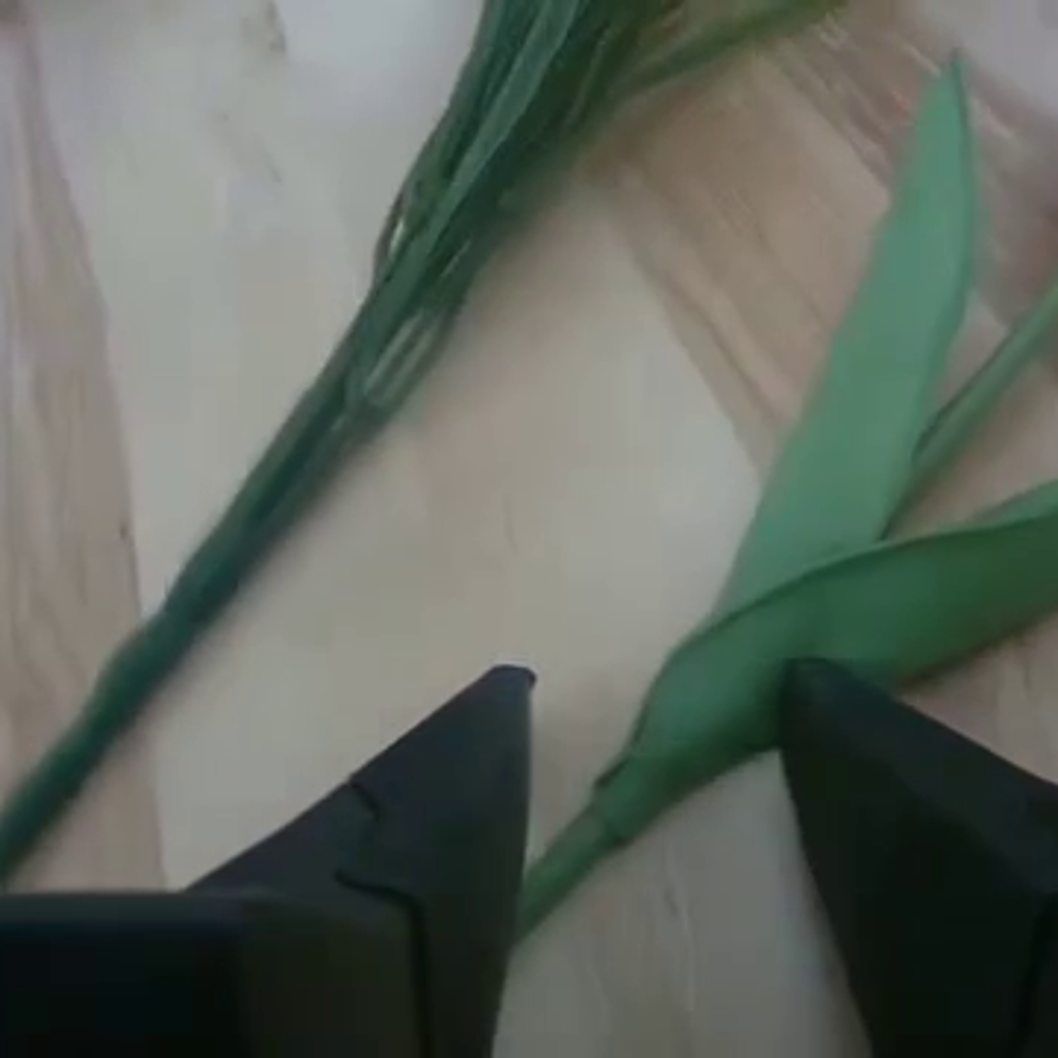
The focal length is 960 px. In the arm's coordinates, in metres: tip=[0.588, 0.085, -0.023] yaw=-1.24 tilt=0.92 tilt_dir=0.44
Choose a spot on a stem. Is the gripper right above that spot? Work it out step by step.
Stem: pixel (956, 436)
Where the gripper would land: (662, 694)
Gap right in the picture ≈ 0.035 m
Gap up in the picture ≈ 0.026 m
Picture right, in the arm's axes = (cos(yaw), sin(yaw)) = (cos(-1.24), sin(-1.24)) = (0.325, -0.946)
Picture up, in the arm's axes = (-sin(yaw), cos(yaw)) = (0.946, 0.325)
Move = gap right · picture right + gap up · picture up = 0.035 · (0.325, -0.946) + 0.026 · (0.946, 0.325) = (0.036, -0.025) m
New position = tip + move = (0.588, 0.085) + (0.036, -0.025) = (0.624, 0.060) m
Distance to move = √(0.036² + (-0.025)²) = 0.044 m
Lined up (within 0.02 m)? 0.044 ≥ 0.02, so no
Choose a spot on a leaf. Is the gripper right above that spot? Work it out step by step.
Leaf: pixel (909, 603)
Where the gripper would land: (662, 694)
Gap right in the picture ≈ 0.027 m
Gap up in the picture ≈ 0.004 m
Picture right, in the arm's axes = (cos(yaw), sin(yaw)) = (cos(-1.24), sin(-1.24)) = (0.325, -0.946)
Picture up, in the arm's axes = (-sin(yaw), cos(yaw)) = (0.946, 0.325)
Move = gap right · picture right + gap up · picture up = 0.027 · (0.325, -0.946) + 0.004 · (0.946, 0.325) = (0.013, -0.024) m
New position = tip + move = (0.588, 0.085) + (0.013, -0.024) = (0.601, 0.061) m
Distance to move = √(0.013² + (-0.024)²) = 0.027 m
Lined up (within 0.02 m)? 0.027 ≥ 0.02, so no
